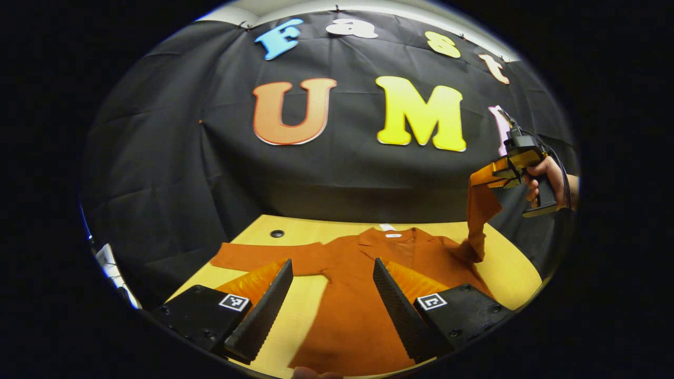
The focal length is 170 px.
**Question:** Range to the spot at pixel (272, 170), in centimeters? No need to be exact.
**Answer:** 58

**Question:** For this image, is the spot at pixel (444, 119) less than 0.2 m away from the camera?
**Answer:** no

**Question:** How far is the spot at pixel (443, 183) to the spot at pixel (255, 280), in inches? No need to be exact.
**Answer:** 25

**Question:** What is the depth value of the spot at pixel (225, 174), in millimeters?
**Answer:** 606

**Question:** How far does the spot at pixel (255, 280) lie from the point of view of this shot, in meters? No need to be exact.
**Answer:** 0.10

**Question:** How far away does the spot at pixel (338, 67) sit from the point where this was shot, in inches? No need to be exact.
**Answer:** 17

